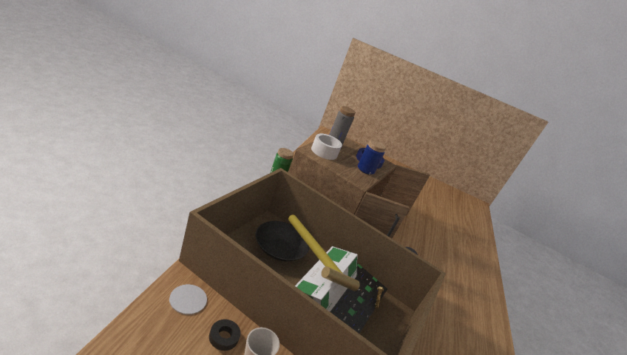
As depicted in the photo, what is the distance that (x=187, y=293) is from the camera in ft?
3.145

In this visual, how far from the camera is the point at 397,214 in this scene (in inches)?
49.79

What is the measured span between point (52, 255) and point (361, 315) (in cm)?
149.0

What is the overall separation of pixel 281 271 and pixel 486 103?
133.5 centimetres

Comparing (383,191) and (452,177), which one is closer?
(383,191)

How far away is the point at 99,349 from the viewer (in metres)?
0.785

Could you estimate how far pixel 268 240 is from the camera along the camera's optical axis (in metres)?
1.216

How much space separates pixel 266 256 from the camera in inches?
45.77

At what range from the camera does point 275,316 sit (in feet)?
3.002

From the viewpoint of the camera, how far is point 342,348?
839 mm

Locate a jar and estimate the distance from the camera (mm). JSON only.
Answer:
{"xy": [371, 157], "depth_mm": 1321}

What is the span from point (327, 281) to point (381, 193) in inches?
27.88

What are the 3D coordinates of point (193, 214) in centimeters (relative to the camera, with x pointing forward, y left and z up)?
(95.5, 29.5, -9.2)

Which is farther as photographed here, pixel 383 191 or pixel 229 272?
pixel 383 191

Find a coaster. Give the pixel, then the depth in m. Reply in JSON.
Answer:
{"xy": [188, 299], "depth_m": 0.945}

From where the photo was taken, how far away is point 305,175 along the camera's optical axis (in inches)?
52.96

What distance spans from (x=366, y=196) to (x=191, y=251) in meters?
0.556

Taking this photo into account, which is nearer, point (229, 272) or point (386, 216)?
point (229, 272)

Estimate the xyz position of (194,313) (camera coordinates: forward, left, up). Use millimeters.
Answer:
(921, 282, -321)
